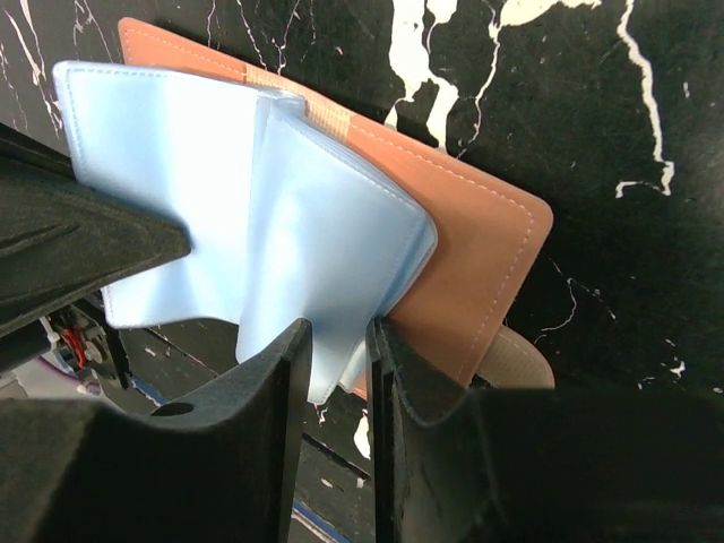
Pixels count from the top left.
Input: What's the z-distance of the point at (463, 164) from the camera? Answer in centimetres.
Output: The depth is 10.9 centimetres.
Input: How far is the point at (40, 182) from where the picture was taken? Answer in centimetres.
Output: The depth is 12.7 centimetres.
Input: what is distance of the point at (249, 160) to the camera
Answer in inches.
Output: About 5.5 inches from the camera.
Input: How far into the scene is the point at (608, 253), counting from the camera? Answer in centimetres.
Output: Depth: 10.3 centimetres.
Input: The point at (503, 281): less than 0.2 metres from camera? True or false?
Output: true
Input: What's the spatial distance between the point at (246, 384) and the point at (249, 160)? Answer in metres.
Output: Straight line: 0.080 metres.
